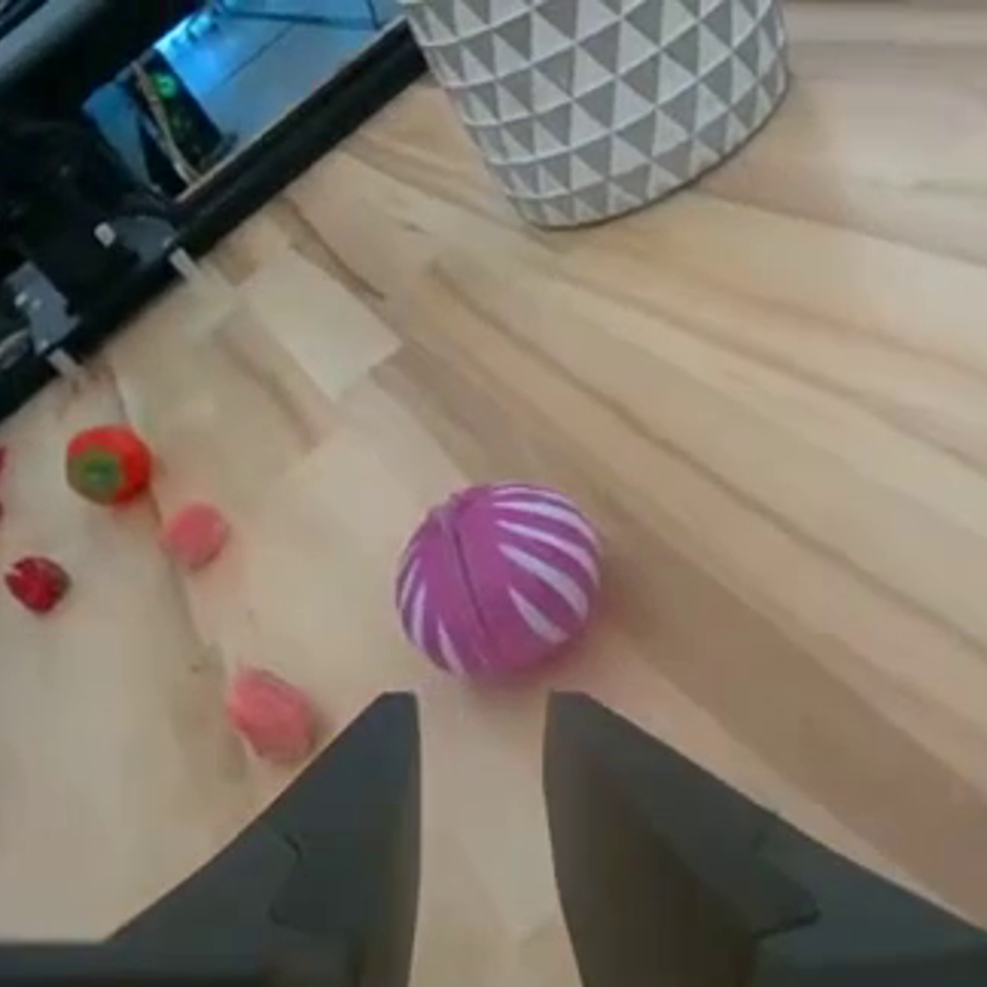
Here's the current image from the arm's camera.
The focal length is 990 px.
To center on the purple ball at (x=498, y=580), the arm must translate right.
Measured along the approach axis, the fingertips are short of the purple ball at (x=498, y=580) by 131 mm.
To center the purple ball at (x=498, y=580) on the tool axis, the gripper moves 13 mm to the right and 37 mm down.
